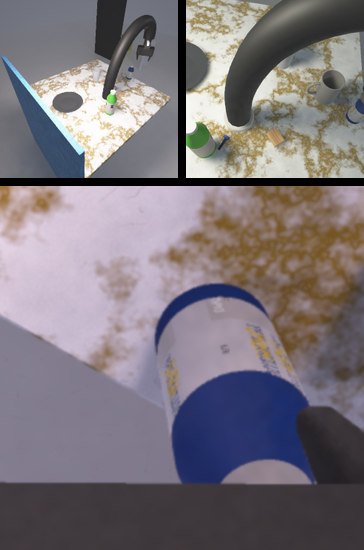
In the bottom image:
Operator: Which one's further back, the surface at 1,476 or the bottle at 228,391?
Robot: The surface at 1,476.
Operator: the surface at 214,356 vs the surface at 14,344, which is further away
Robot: The surface at 14,344.
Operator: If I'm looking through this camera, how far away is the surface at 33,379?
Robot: 115.1cm.
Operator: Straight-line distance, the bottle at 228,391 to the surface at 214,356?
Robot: 2.6cm.
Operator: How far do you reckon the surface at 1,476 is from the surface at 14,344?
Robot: 19.8cm.
